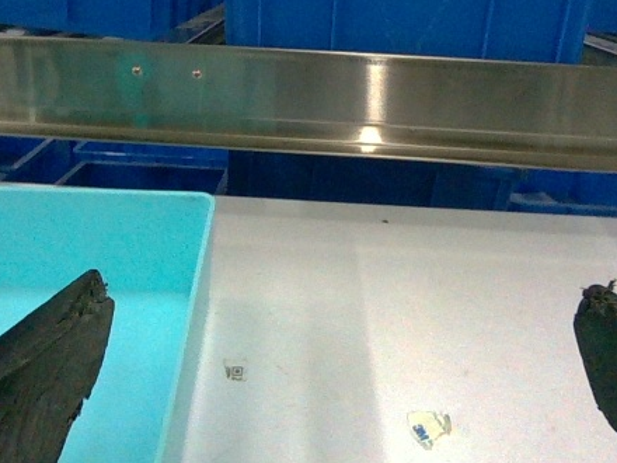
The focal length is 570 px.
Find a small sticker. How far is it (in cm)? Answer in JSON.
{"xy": [429, 425], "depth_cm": 37.6}
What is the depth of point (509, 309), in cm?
47.8
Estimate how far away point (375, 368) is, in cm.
41.7
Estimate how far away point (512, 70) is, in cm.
49.8
